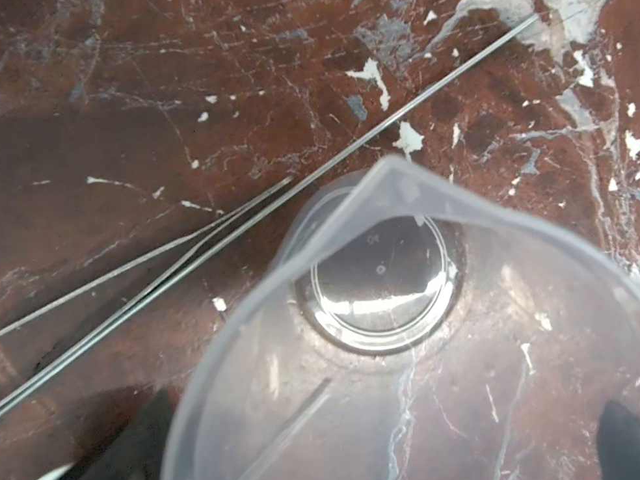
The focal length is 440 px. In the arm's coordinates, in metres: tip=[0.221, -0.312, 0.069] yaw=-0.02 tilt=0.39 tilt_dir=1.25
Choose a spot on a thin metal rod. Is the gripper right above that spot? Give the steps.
Thin metal rod: at (15, 324)
Where the gripper would land: (358, 314)
Gap right in the picture ~ -0.107 m
Gap up in the picture ~ 0.004 m
Picture right, in the arm's axes = (cos(yaw), sin(yaw)) = (cos(-0.02), sin(-0.02)) = (1.000, -0.020)
Picture up, in the arm's axes = (-sin(yaw), cos(yaw)) = (0.020, 1.000)
Move = gap right * picture right + gap up * picture up = -0.107 * (1.000, -0.020) + 0.004 * (0.020, 1.000) = (-0.107, 0.006) m
New position = tip + move = (0.221, -0.312) + (-0.107, 0.006) = (0.114, -0.306) m
Distance to move = sqrt((-0.107)**2 + 0.006**2) = 0.107 m
Lined up (within 0.02 m)? 0.107 >= 0.02, so no
